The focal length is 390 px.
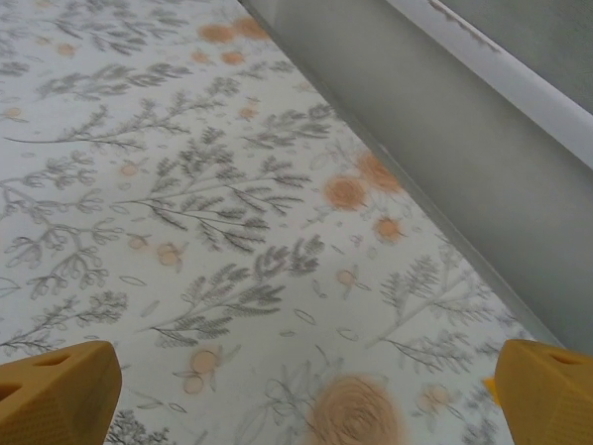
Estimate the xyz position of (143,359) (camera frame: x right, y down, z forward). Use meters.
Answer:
(-0.072, 0.064, 0.184)

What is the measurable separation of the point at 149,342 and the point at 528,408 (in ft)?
0.53

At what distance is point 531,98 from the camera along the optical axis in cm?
28.0

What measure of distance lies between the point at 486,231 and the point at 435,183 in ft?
0.19

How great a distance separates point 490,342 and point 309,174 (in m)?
0.15

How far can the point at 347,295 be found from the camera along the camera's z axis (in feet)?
0.73

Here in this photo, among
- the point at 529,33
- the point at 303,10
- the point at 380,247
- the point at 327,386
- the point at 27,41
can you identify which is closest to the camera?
the point at 327,386

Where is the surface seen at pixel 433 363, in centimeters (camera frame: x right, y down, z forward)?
(7.3, 7.5, 20.7)

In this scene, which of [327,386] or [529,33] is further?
[529,33]

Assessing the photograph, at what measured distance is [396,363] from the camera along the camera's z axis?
20.4 cm

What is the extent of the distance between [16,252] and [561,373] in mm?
235

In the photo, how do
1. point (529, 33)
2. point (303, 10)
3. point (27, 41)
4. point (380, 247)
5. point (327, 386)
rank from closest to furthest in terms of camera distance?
point (327, 386)
point (380, 247)
point (529, 33)
point (27, 41)
point (303, 10)

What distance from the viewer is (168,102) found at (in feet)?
0.94

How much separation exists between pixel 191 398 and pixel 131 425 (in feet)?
0.09

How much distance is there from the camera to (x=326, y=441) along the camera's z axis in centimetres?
17.7

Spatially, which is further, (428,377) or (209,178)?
(209,178)

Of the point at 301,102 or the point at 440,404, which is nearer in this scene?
the point at 440,404

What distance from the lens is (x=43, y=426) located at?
7.1 cm

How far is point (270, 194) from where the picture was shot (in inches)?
10.01

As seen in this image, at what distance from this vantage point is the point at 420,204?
27.3cm

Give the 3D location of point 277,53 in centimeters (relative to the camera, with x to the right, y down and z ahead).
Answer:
(-1.7, -15.2, 34.9)

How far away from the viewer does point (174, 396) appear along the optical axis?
0.581 ft

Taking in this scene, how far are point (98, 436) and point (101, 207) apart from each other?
165 mm
